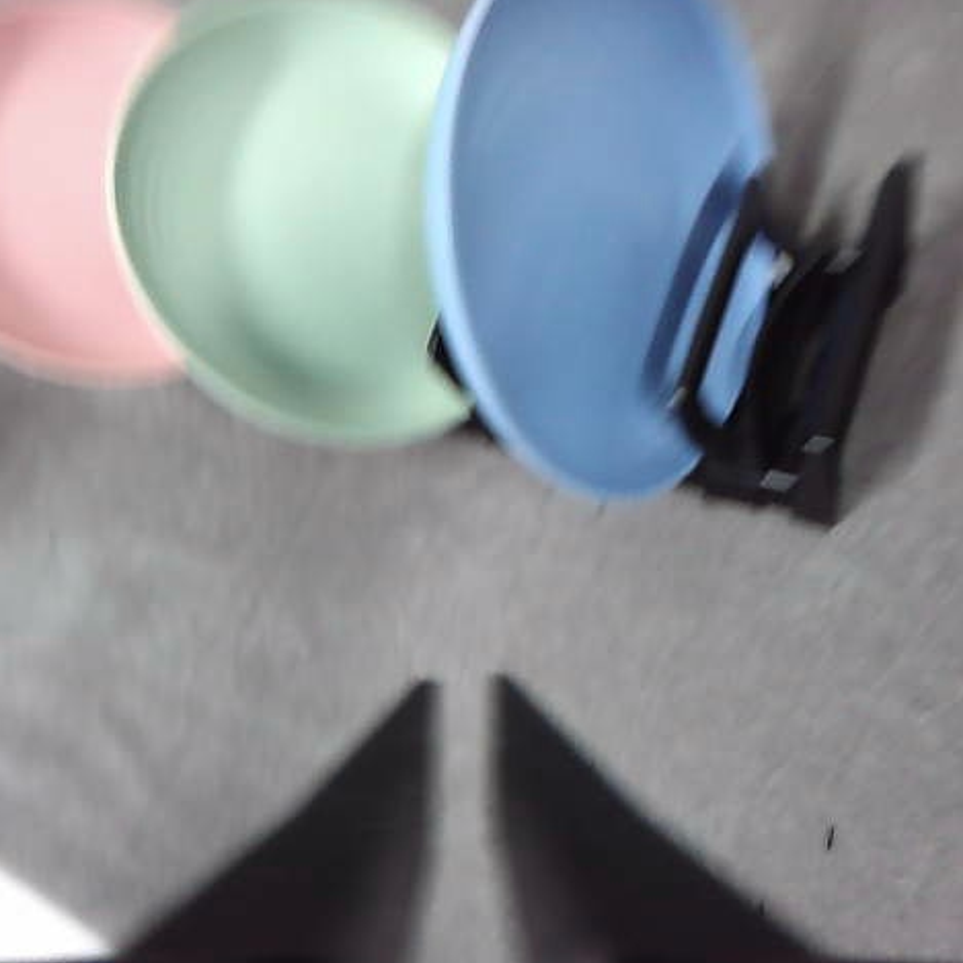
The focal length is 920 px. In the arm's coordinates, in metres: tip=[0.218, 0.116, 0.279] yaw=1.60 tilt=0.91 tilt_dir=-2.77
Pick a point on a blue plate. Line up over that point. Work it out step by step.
Blue plate: at (600, 140)
Where the gripper would land: (735, 865)
Error right in the picture: about -0.005 m
Error up in the picture: about 0.243 m
Picture right, in the arm's axes = (cos(yaw), sin(yaw)) = (cos(1.60), sin(1.60)) = (-0.029, 1.000)
Picture up, in the arm's axes = (-sin(yaw), cos(yaw)) = (-1.000, -0.029)
Move = error right * picture right + error up * picture up = -0.005 * (-0.029, 1.000) + 0.243 * (-1.000, -0.029) = (-0.243, -0.012) m
New position = tip + move = (0.218, 0.116) + (-0.243, -0.012) = (-0.025, 0.104) m
Distance to move = sqrt((-0.243)^2 + (-0.012)^2) = 0.243 m
Lined up before the move (within 0.02 m)? 0.243 >= 0.02, so no
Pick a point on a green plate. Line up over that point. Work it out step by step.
Green plate: at (267, 171)
Where the gripper would land: (735, 865)
Error right in the picture: about -0.151 m
Error up in the picture: about 0.278 m
Picture right, in the arm's axes = (cos(yaw), sin(yaw)) = (cos(1.60), sin(1.60)) = (-0.029, 1.000)
Picture up, in the arm's axes = (-sin(yaw), cos(yaw)) = (-1.000, -0.029)
Move = error right * picture right + error up * picture up = -0.151 * (-0.029, 1.000) + 0.278 * (-1.000, -0.029) = (-0.274, -0.159) m
New position = tip + move = (0.218, 0.116) + (-0.274, -0.159) = (-0.056, -0.043) m
Distance to move = sqrt((-0.274)^2 + (-0.159)^2) = 0.317 m
Lined up before the move (within 0.02 m)? 0.317 >= 0.02, so no
